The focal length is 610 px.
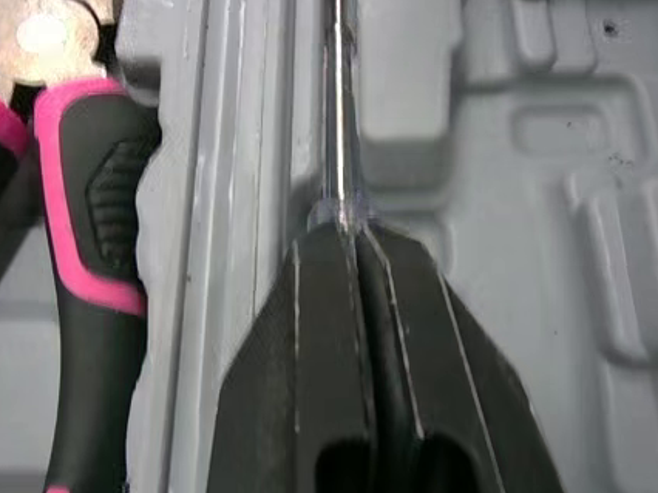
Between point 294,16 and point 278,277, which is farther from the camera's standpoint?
point 294,16

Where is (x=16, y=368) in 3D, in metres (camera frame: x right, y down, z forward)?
(-0.053, 0.021, 0.104)

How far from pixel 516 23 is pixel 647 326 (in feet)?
0.202

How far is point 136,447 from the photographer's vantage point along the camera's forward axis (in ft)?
0.307

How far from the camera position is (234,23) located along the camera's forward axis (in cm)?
11.5

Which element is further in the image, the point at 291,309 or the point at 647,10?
the point at 647,10

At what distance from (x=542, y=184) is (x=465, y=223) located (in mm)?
15

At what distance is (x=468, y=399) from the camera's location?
0.200 ft

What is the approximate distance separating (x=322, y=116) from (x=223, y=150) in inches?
0.77

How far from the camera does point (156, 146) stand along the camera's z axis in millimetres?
110

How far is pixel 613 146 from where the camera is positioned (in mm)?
109

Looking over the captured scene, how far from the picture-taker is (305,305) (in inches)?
2.90

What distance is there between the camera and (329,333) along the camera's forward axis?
0.067 m

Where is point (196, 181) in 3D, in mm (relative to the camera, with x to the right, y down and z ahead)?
(-23, -11, 105)

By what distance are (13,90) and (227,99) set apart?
0.041 meters

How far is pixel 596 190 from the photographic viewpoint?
10.5cm

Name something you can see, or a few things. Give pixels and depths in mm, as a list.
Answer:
- thin screwdriver [335, 73]: 115 mm
